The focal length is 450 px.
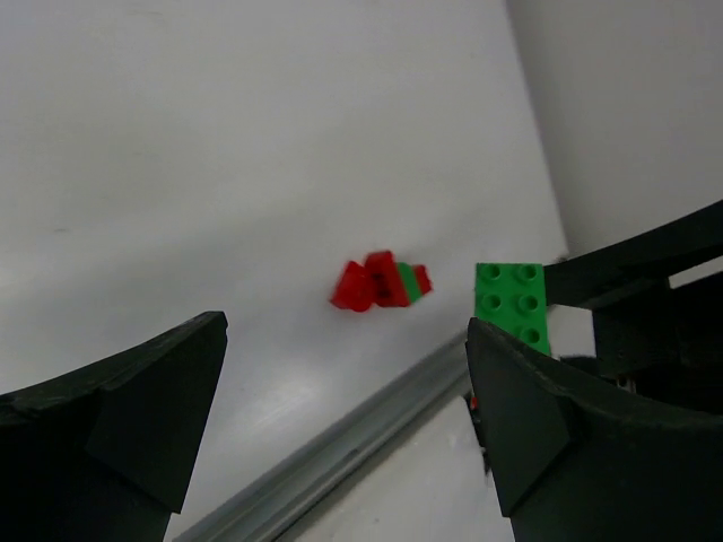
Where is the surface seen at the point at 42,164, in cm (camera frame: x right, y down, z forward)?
(-21.3, -7.4, 29.2)

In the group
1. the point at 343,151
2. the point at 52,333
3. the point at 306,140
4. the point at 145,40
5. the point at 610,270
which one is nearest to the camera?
the point at 610,270

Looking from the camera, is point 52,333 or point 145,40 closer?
point 52,333

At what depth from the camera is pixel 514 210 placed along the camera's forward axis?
64.5 centimetres

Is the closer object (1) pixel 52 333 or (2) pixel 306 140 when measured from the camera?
(1) pixel 52 333

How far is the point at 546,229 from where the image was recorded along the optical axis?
27.58 inches

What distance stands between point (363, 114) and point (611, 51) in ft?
1.39

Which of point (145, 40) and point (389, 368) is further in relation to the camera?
point (389, 368)

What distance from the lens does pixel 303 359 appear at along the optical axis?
40.7 cm

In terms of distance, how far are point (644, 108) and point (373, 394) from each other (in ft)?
1.85

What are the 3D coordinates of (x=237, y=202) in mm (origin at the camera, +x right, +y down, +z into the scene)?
(-105, -62, 378)

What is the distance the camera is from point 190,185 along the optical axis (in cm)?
35.3

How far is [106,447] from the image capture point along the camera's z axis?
0.08m

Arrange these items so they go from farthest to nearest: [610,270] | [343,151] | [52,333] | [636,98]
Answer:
[636,98], [343,151], [52,333], [610,270]

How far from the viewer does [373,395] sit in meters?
0.46

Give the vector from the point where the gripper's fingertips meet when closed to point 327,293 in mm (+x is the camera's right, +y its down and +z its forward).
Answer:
(-27, 1, 279)

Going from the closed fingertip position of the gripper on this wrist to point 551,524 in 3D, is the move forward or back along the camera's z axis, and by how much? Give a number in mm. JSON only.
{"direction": "back", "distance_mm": 67}

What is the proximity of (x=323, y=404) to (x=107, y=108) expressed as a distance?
301 millimetres

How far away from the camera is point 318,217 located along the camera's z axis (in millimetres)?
428

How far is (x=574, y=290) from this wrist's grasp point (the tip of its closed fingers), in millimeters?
146

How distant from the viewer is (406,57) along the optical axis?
52.5 centimetres

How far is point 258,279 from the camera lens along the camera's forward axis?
384 mm

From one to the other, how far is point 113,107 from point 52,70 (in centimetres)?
4.1

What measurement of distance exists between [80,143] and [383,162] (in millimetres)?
287

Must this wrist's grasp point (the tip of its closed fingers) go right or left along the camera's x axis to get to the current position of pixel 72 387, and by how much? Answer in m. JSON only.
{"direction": "left", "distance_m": 0.048}

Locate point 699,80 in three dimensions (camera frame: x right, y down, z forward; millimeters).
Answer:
(444, -255, 576)

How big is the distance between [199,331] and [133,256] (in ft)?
0.77
